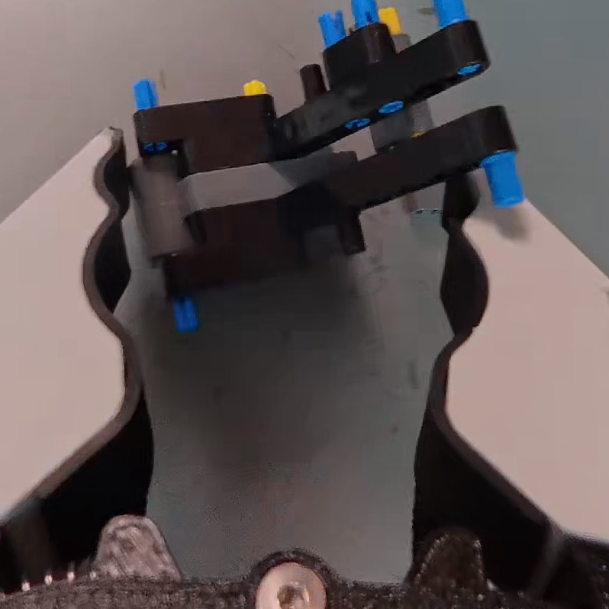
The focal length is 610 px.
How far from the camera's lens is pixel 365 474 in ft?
0.551

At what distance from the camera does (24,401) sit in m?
0.075

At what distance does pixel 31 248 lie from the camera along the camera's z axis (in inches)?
3.81

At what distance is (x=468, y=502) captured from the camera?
76mm

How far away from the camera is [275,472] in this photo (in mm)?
163

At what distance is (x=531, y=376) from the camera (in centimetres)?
8.1
